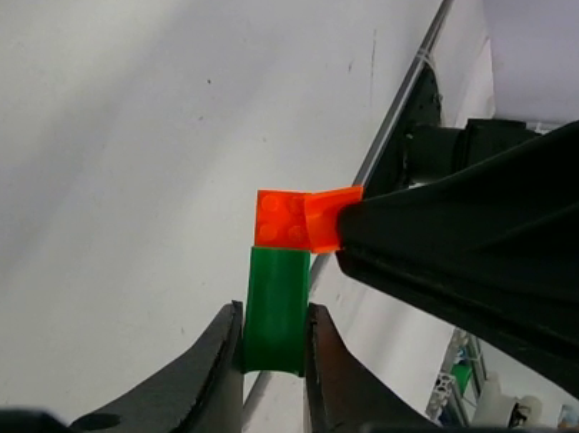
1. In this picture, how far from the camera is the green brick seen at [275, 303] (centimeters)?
It's 14.3 cm away.
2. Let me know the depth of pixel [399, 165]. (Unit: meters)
About 0.593 m from the camera.
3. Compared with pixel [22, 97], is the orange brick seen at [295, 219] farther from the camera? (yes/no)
no
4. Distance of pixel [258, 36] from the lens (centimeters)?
38.3 cm, roughly.
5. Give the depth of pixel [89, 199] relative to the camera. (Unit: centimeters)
It's about 28.8 cm away.
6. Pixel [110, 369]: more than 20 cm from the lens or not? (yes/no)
yes
